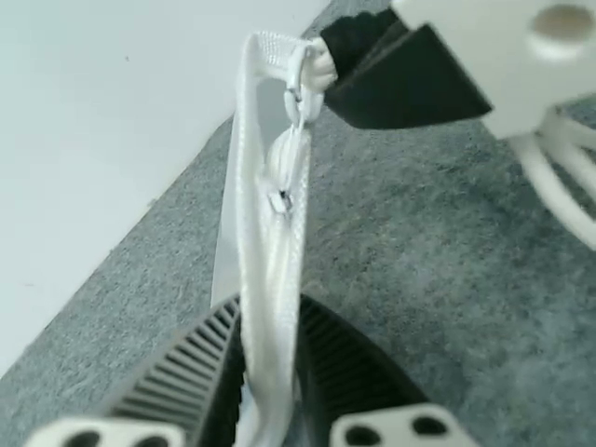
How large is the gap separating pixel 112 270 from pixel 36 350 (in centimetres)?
9.7

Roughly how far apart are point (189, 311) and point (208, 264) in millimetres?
41

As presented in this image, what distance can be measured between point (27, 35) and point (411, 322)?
1.254 feet

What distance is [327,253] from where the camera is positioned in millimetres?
273

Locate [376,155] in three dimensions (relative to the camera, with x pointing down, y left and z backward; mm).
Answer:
(-49, -55, -296)

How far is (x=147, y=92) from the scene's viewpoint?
0.437 meters

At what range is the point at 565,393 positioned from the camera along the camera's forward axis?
178 mm

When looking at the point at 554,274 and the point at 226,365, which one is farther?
the point at 554,274

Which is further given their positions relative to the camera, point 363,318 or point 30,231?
point 30,231

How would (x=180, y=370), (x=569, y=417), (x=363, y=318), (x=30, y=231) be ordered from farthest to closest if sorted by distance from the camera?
(x=30, y=231) > (x=363, y=318) > (x=569, y=417) > (x=180, y=370)

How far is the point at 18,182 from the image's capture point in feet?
1.248

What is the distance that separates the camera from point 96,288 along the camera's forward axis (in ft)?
1.293

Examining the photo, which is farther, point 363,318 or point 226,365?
point 363,318

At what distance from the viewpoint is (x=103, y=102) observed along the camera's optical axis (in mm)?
412

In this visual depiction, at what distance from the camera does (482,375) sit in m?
0.197

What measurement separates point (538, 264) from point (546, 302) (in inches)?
0.79

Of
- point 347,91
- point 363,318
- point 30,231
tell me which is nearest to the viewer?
point 347,91

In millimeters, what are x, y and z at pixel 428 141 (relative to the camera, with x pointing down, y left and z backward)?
(-57, -87, -281)

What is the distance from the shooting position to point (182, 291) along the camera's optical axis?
13.11 inches

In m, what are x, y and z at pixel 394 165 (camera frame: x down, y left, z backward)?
(-0.041, -0.065, -0.284)

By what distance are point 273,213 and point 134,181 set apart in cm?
37.1

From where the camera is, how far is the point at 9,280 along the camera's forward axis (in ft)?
1.297

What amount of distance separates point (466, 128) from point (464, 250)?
89 mm
